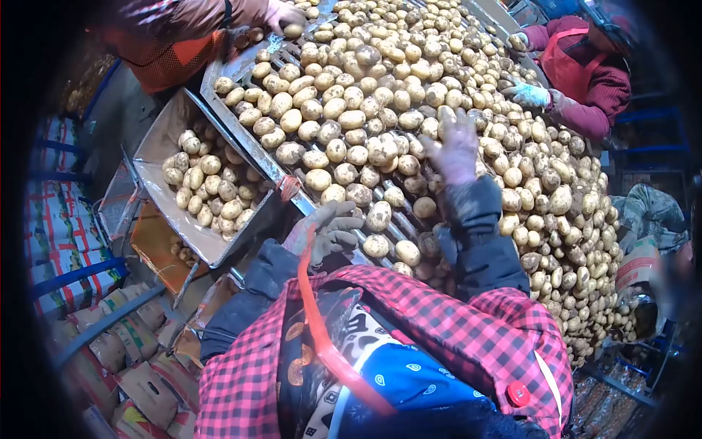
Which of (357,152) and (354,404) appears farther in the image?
(357,152)

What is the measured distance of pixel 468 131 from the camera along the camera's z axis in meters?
0.364

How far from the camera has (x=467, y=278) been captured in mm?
348

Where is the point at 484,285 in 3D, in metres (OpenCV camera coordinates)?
(0.180, 0.094, 0.310)

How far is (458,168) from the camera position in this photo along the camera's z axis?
13.27 inches

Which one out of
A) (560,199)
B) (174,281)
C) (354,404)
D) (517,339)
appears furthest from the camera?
(174,281)

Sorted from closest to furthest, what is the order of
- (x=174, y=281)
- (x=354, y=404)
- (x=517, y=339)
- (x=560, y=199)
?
(x=354, y=404) < (x=517, y=339) < (x=560, y=199) < (x=174, y=281)

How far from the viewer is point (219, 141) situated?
513 millimetres

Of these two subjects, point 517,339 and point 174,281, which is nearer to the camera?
point 517,339

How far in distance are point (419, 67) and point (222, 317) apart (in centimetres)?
68.1

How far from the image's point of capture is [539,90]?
1.448 feet

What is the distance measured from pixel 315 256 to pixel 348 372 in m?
0.288

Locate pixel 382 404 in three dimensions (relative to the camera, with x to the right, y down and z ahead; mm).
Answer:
(8, 104, 99)

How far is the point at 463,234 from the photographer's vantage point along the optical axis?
0.357 meters

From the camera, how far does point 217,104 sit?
37.5cm

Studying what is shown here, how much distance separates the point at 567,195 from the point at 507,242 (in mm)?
243

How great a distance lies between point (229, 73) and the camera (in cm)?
42.1

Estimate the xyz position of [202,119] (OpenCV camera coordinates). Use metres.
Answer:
(-0.479, -0.304, 0.463)

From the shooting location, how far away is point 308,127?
0.428 meters

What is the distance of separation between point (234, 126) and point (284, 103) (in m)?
0.121

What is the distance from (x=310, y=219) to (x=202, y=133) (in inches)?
19.00

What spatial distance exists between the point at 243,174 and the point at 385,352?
1.875 feet
